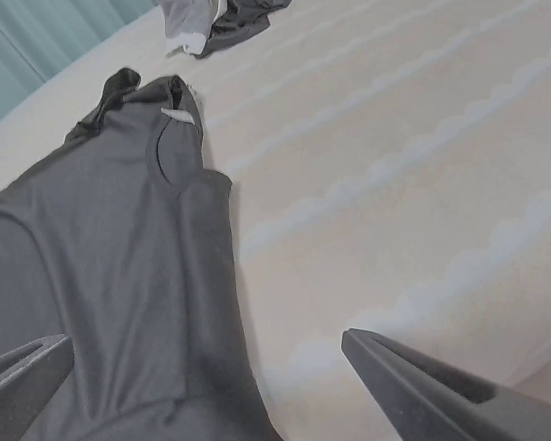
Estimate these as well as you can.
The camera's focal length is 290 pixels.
> Verify: the spot at pixel (48, 213) has smaller depth from the camera than the spot at pixel (163, 197). Yes or no?
no
> Pick the farther one: the spot at pixel (128, 89) or the spot at pixel (96, 79).
spot at pixel (96, 79)
> Depth to the spot at pixel (226, 131), please. (in mm) Digits only.
261
> What is the depth value of the spot at pixel (217, 327)? (in mm) Digits only.
146
